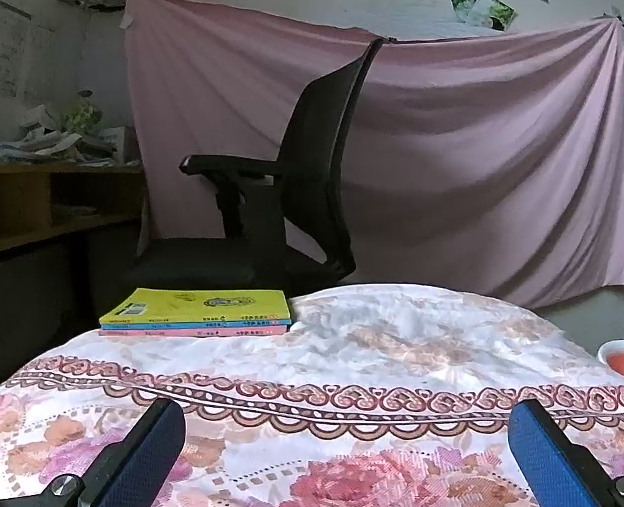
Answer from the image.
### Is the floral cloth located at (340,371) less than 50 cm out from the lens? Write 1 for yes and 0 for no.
1

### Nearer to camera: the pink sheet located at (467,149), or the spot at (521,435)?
spot at (521,435)

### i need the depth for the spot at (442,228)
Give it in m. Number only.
1.200

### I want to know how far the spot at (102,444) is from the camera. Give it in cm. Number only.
17.5

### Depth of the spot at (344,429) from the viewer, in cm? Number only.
21.9

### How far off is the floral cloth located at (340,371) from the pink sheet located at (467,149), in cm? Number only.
107.9

